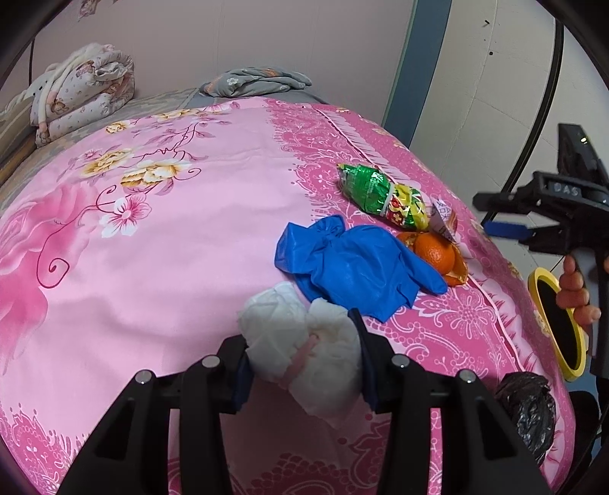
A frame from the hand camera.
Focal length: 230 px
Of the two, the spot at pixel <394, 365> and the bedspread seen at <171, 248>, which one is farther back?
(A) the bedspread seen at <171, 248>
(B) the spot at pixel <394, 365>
A
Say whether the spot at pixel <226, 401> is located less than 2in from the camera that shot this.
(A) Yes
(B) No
B
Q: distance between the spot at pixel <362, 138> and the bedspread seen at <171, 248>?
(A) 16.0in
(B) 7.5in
A
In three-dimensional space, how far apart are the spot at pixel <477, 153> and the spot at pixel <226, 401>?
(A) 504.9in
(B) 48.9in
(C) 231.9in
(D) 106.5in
B
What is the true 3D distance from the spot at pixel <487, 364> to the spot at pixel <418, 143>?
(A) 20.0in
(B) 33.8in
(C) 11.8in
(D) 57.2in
D
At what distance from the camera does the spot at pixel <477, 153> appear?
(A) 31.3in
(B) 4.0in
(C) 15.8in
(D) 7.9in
A
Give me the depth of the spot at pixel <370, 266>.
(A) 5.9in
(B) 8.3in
A
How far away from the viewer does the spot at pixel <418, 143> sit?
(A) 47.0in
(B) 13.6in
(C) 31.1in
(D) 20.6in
A
